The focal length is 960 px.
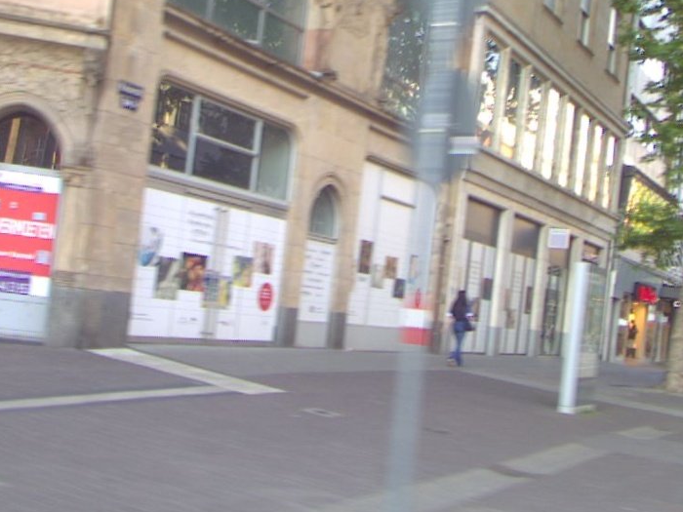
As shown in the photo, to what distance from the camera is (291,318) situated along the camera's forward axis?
18602mm

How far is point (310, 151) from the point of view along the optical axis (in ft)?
61.6

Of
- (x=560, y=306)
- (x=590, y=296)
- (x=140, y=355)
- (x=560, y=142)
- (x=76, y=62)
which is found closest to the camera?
(x=76, y=62)

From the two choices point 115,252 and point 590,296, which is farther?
point 590,296

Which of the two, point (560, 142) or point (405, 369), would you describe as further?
point (560, 142)

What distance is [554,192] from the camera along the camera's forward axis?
31.6 metres

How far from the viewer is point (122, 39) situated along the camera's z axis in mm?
13564

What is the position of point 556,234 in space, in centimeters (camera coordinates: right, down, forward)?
(690, -65, 3193)

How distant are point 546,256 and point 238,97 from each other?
697 inches

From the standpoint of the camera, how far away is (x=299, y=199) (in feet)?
60.8

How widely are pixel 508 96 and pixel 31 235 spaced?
56.0ft

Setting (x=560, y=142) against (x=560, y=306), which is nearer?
(x=560, y=142)

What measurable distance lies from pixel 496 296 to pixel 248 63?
1393cm

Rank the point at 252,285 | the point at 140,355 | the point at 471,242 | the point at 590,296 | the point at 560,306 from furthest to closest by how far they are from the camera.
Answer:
1. the point at 560,306
2. the point at 471,242
3. the point at 252,285
4. the point at 590,296
5. the point at 140,355

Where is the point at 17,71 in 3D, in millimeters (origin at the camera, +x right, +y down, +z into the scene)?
(-4472, -2440, 12994)

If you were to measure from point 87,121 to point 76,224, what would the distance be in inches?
55.0

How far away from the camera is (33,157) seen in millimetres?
27022

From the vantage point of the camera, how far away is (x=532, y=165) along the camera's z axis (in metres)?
30.5

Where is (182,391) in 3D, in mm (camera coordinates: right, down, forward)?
(-1978, 1613, 11773)

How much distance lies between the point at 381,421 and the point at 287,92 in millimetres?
7762

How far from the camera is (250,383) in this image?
13.4m

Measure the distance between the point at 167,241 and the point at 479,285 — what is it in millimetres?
13885

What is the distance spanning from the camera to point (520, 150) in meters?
28.8
